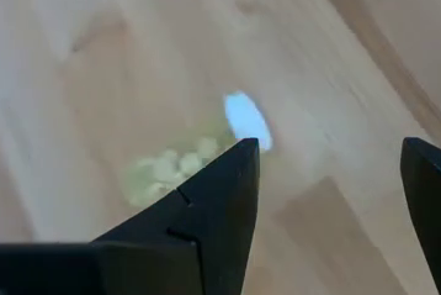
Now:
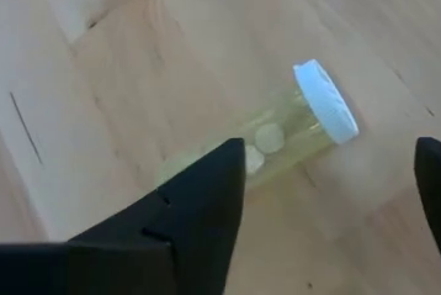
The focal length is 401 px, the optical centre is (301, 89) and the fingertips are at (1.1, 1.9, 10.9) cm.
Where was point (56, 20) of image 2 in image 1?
[47, 43]
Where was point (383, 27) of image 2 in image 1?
[298, 70]
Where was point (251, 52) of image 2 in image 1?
[199, 81]
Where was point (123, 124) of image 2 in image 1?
[97, 131]
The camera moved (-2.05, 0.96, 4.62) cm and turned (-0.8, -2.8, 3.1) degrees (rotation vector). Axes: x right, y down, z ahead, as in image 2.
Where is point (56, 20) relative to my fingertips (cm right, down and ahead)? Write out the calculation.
Same point in image 1: (47, 43)
Lens distortion: small
Without the rotation = (47, 43) rotated by (0.8, 2.8, -3.1) degrees = (71, 52)
Parallax in y = 52 - 20 = 32 px
Pixels from centre = 52 - 89 = -37 px
Depth = (focal length * move down - pixels from centre * move ahead) / parallax = (401 * 0.96 - (-37) * 4.62) / 32 = (384.96 - (-170.94)) / 32 = 555.9 / 32 = 17.4 cm
Right of the camera ≈ -10.8 cm
Down from the camera ≈ -3.0 cm
From the fingertips = (right, down, depth) - fingertips = (-10.8, -3.0, 17.4) - (1.1, 1.9, 10.9) = (-11.9, -4.9, 6.5) cm
Between the fingers? no
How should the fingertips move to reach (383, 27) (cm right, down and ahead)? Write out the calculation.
Same point in image 1: (298, 70)
Lens distortion: small
Without the rotation = (298, 70) rotated by (0.8, 2.8, -3.1) degrees = (316, 64)
Parallax in x = 316 - 383 = -67 px
Pixels from centre = 316 - 301 = 15 px
Depth = (focal length * move right - pixels from centre * move ahead) / parallax = (401 * (-2.05) - 15 * 4.62) / (-67) = (-822.05 - 69.3) / (-67) = -891.35 / (-67) = 13.3 cm
Right of the camera = (x - centre x) * depth / focal length = (383 - 301) * 13.3 / 401 = 2.7 cm
Down from the camera = (y - centre y) * depth / focal length = (27 - 89) * 13.3 / 401 = -2.1 cm
From the fingertips = (right, down, depth) - fingertips = (2.7, -2.1, 13.3) - (1.1, 1.9, 10.9) = (1.6, -4.0, 2.4) cm
Between the fingers? no
